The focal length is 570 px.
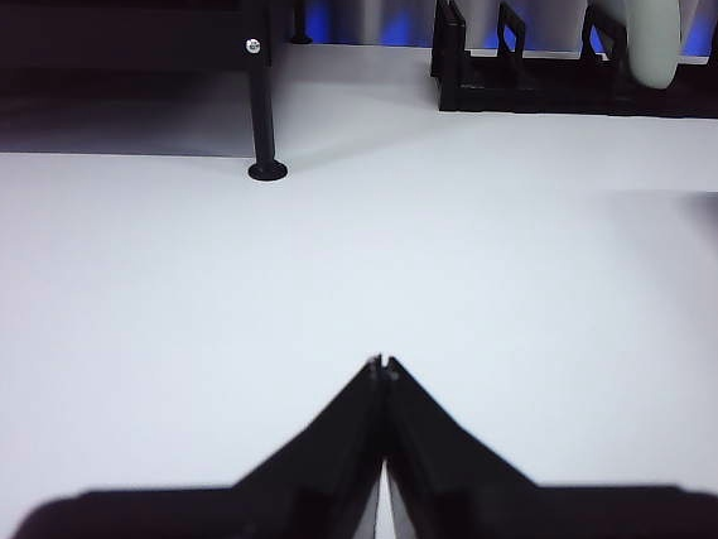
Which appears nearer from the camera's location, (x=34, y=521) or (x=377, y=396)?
(x=34, y=521)

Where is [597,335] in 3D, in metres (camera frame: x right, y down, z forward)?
(0.121, 0.033, 0.288)

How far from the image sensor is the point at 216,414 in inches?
9.69

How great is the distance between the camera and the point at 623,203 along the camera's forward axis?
1.306 ft

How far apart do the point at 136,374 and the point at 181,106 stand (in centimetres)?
33.1

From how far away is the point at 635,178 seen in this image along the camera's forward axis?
16.92 inches

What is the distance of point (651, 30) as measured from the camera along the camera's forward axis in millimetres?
480

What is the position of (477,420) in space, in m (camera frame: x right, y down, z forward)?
(0.051, 0.065, 0.245)

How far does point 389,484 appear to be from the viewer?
112 mm

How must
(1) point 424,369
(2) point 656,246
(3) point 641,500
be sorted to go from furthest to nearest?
1. (2) point 656,246
2. (1) point 424,369
3. (3) point 641,500

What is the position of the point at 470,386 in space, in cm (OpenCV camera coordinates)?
(5.1, 5.4, 26.0)

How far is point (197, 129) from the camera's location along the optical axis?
486 mm

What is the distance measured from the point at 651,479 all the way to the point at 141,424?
0.21m

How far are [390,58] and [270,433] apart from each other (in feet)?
1.77

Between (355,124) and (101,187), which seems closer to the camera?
(101,187)

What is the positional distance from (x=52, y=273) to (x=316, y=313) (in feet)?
0.49

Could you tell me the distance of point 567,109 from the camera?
534 mm

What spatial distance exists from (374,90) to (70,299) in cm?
37.7

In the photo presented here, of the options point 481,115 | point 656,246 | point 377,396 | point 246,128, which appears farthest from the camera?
point 481,115

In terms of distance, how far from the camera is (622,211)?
39.0 cm

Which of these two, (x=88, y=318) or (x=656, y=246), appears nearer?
(x=88, y=318)

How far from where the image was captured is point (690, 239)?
36.2 centimetres

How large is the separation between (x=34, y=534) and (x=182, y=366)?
0.727ft
